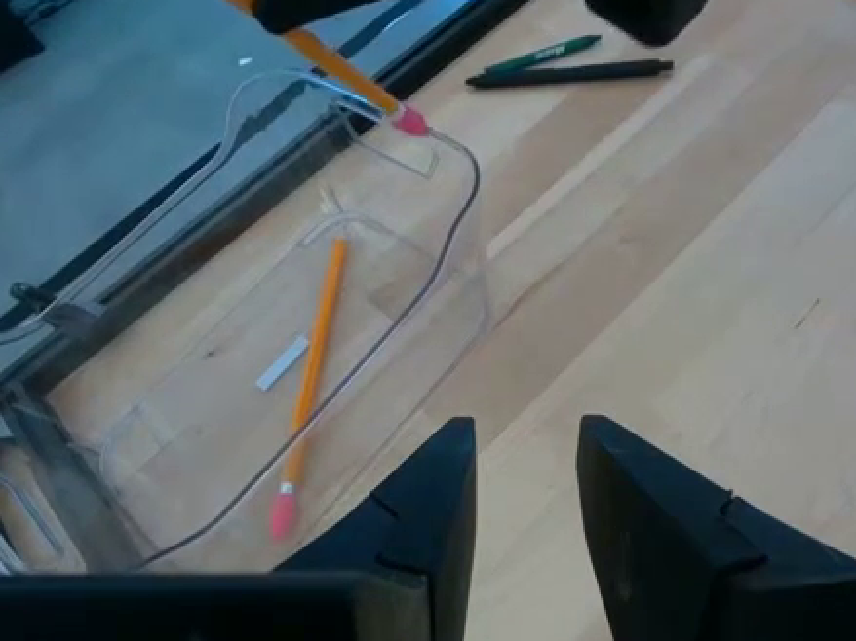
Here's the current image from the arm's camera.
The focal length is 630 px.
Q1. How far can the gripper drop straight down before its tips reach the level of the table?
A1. approx. 21.0 cm

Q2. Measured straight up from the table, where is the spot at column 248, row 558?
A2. approx. 0.0 cm

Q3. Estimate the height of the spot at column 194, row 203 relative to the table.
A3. approx. 1.7 cm

